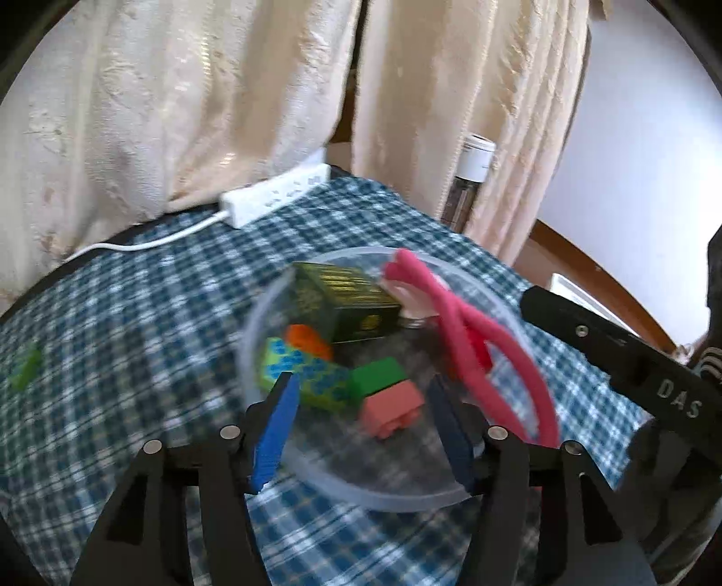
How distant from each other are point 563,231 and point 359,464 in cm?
264.2

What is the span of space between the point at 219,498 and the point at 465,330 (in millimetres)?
188

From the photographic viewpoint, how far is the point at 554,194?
1839mm

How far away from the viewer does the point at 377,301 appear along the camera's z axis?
7.91 inches

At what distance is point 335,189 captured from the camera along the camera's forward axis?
0.421 m

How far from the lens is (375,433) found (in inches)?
6.35

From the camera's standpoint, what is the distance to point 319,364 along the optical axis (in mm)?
180

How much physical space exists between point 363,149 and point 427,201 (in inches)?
6.60

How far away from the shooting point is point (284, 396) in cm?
9.7

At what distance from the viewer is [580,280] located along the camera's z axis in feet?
6.260

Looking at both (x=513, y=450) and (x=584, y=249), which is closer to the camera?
(x=513, y=450)

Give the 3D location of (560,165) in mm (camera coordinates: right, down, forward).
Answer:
(1672, -1181, 1668)

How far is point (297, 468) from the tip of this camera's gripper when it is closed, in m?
0.061

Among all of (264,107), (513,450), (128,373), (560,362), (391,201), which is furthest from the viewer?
(391,201)

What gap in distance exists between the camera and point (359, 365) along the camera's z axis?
213 millimetres

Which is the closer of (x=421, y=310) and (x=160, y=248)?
(x=421, y=310)

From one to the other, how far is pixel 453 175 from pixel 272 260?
41.0 cm

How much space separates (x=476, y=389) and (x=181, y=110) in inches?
16.55

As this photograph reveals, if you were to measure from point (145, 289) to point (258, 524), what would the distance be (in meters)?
0.256

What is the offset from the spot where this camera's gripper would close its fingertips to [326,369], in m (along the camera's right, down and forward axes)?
(-0.024, 0.008, 0.051)

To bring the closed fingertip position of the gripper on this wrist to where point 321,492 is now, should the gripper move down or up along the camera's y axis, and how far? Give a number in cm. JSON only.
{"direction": "down", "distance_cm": 8.2}

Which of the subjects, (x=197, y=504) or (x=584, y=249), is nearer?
(x=197, y=504)

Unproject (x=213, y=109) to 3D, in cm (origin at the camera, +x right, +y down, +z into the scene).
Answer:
(-21.0, -27.8, 27.8)

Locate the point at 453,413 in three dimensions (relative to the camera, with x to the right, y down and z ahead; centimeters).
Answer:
(3.1, 3.6, 8.5)

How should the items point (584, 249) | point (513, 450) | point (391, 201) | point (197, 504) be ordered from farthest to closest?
1. point (584, 249)
2. point (391, 201)
3. point (197, 504)
4. point (513, 450)

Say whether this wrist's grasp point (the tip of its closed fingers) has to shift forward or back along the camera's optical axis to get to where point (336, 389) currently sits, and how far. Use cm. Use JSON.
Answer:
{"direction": "forward", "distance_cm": 4.5}

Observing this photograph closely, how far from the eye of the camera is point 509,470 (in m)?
0.055
